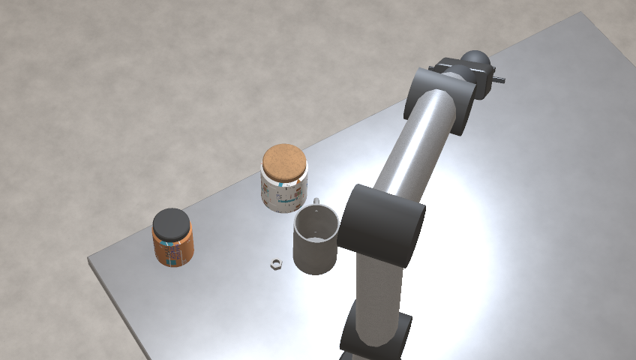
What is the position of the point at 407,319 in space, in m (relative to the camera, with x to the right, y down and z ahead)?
(0.141, 0.219, 2.035)

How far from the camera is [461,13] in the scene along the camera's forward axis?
11.571 feet

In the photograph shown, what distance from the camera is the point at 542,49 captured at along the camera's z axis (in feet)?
8.61

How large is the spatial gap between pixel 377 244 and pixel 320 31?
6.214 ft

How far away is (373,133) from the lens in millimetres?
2492

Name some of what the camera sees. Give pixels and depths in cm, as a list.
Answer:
- mug (315, 229): 232.8 cm

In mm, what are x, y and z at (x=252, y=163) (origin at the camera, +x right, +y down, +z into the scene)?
(-164, -40, 3227)

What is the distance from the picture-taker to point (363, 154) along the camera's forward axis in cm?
246.4

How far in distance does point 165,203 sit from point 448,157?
932 mm

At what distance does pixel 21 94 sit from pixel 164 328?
1287 millimetres

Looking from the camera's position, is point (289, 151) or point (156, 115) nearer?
point (289, 151)

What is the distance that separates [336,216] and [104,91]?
4.170 ft

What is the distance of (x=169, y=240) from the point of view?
7.331 ft

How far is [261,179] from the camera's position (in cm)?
234.3

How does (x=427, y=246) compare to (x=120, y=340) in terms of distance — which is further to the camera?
(x=120, y=340)

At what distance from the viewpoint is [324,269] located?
230.2 cm

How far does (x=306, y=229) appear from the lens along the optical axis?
7.619 ft

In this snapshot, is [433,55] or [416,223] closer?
[416,223]
